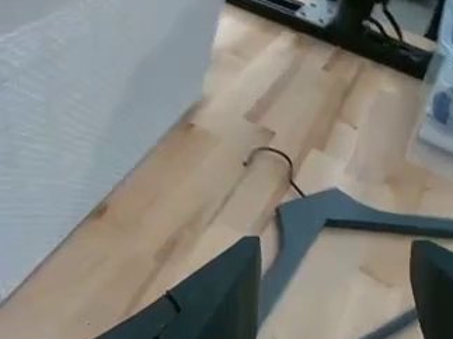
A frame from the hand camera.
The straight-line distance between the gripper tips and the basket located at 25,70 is 196 mm.
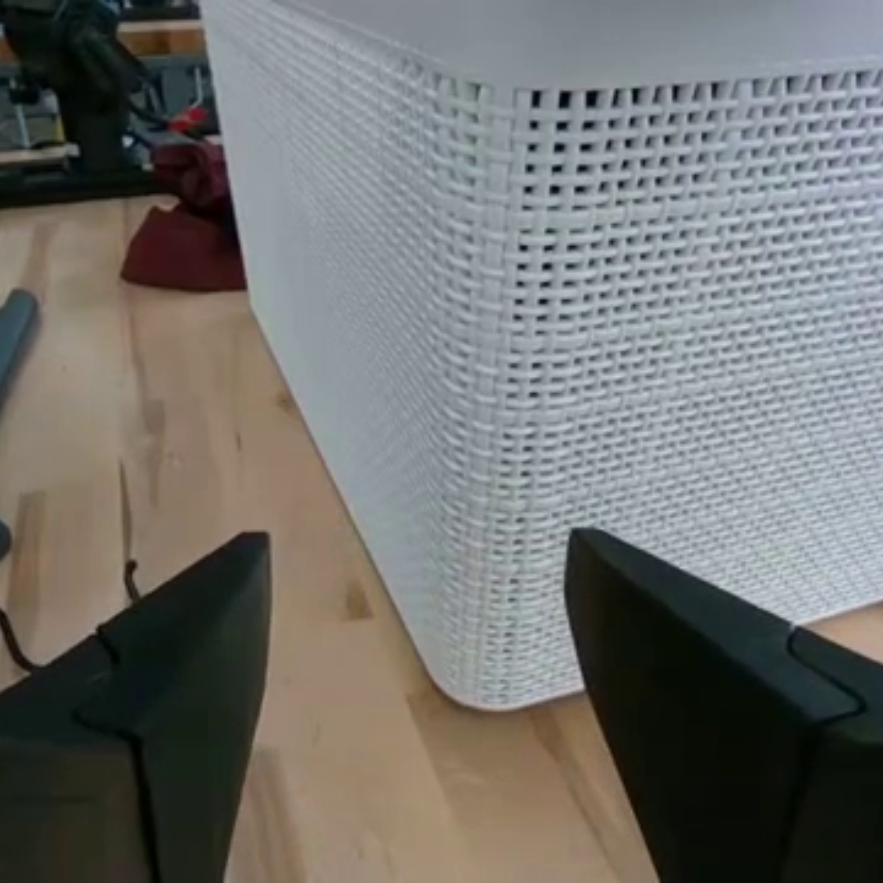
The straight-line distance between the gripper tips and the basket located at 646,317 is 94 mm.
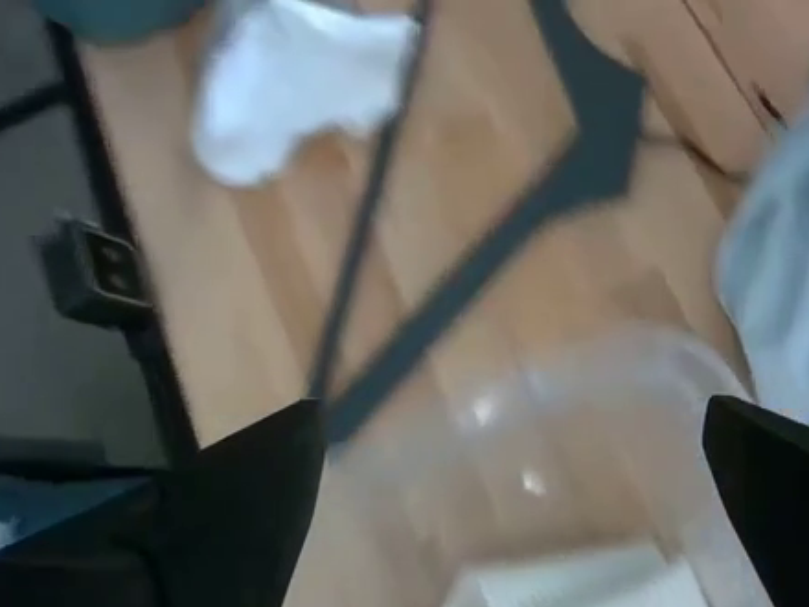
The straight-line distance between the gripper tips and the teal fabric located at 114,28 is 429 mm.
